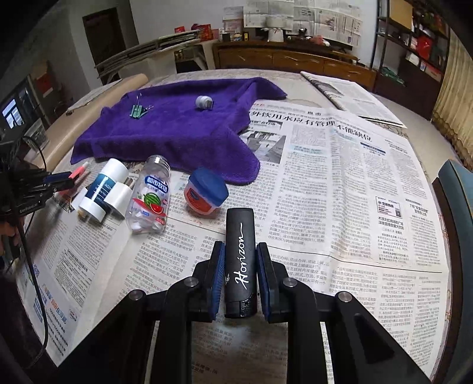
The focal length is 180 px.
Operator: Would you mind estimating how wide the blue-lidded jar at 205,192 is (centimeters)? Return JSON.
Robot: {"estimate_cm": 3.6}
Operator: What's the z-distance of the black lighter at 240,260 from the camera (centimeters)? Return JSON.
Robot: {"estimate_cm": 11.0}
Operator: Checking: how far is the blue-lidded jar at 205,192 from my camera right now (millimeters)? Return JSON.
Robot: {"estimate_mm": 146}
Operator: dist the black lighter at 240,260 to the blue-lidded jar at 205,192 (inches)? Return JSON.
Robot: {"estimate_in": 2.5}
